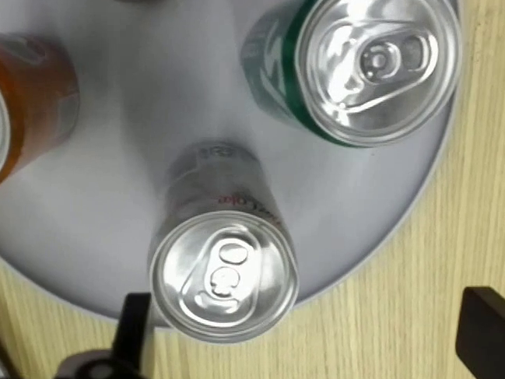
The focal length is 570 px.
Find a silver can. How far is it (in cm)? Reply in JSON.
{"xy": [223, 268], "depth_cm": 20.4}
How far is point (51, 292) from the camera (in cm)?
30.5
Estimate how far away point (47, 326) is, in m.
0.330
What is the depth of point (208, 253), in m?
0.202
